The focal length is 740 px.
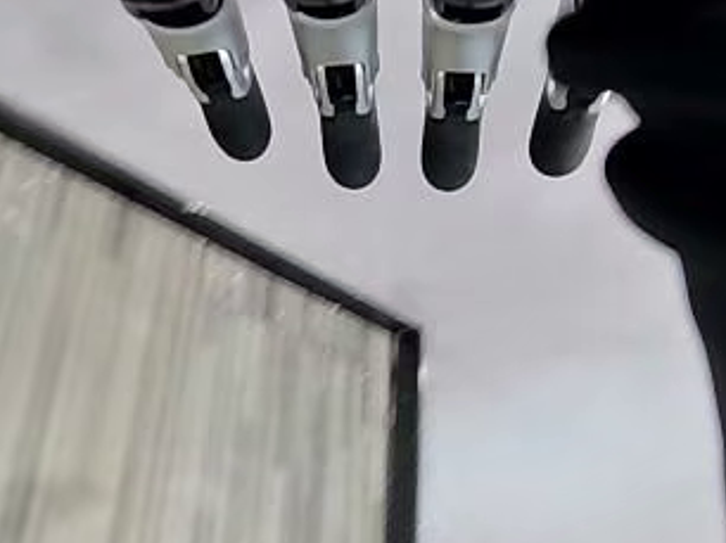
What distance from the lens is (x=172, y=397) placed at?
0.824 metres

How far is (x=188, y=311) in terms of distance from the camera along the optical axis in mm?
869

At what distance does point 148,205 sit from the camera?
852mm

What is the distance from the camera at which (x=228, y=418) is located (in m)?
0.876

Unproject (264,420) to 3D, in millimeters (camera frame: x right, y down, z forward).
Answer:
(-116, 180, 913)

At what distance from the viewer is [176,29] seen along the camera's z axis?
0.408 feet

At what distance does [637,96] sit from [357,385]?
101.0 centimetres

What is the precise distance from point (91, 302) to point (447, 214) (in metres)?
0.388

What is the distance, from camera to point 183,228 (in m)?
0.894

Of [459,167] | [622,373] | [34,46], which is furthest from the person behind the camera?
[622,373]

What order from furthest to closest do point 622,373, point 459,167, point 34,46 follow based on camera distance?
point 622,373, point 34,46, point 459,167

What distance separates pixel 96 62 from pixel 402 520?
2.300 ft

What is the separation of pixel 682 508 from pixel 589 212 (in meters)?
0.347

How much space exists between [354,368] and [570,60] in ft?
3.303

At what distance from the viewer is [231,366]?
2.939 feet

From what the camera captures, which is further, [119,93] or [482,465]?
[482,465]

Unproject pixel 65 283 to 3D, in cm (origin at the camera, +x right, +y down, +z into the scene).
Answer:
(-29.2, 1.1, 76.7)

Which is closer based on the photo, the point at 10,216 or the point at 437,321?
the point at 10,216

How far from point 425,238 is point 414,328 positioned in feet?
0.872

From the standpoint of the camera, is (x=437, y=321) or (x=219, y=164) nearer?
(x=219, y=164)

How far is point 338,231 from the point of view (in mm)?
891

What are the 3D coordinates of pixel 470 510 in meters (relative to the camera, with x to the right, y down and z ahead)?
(0.145, 0.316, 0.976)

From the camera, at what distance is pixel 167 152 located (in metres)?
0.775
